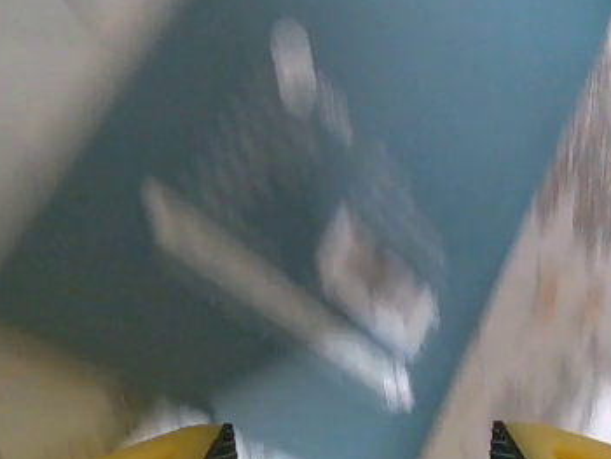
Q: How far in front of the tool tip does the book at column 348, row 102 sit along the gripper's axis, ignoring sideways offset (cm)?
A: The book at column 348, row 102 is 5 centimeters ahead.
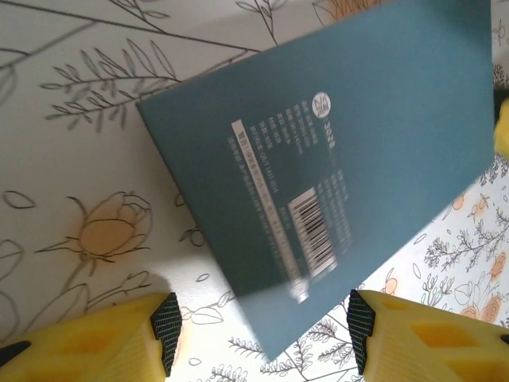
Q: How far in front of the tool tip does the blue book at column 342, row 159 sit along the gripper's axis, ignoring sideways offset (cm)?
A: The blue book at column 342, row 159 is 3 centimeters ahead.
